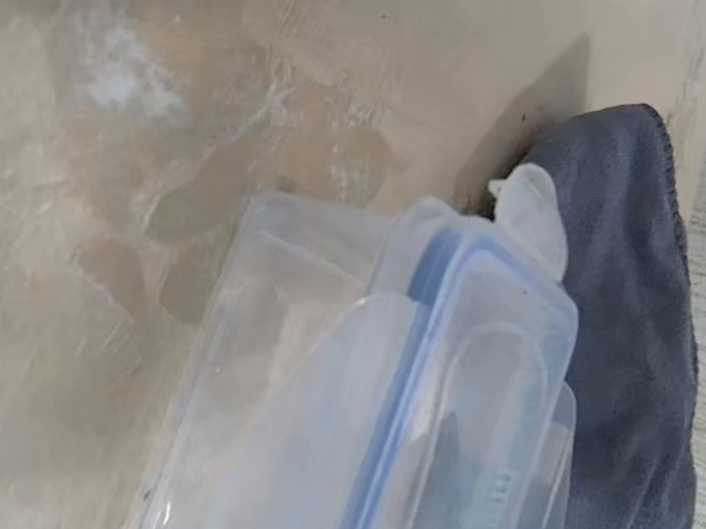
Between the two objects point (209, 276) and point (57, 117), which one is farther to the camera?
point (209, 276)

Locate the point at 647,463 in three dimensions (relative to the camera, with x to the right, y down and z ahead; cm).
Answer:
(10.9, 6.8, 26.2)

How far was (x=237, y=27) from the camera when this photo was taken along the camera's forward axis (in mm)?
137

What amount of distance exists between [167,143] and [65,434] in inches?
2.09

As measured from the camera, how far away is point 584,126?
10.42 inches

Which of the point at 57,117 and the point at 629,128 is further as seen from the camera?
the point at 629,128

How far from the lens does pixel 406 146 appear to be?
19.6 cm

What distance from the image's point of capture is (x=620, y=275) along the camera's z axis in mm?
266

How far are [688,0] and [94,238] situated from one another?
0.391 metres

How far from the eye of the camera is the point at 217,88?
5.37 inches

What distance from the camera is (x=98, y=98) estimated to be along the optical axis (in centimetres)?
11.6

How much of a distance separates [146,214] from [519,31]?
157 millimetres

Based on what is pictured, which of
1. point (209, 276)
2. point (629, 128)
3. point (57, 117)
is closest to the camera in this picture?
point (57, 117)

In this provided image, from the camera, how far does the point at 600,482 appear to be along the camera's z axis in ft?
0.849

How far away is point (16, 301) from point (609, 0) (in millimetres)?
274

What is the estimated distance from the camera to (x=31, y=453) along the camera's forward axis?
122 mm

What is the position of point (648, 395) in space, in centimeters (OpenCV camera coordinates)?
(10.8, 4.5, 26.0)

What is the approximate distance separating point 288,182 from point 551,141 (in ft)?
0.438

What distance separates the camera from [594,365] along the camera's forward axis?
25.6cm

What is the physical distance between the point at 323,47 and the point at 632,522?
0.213m

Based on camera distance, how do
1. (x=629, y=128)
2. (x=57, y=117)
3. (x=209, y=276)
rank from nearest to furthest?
(x=57, y=117), (x=209, y=276), (x=629, y=128)

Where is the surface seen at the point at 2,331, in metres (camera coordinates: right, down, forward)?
(-0.057, 0.010, 0.112)
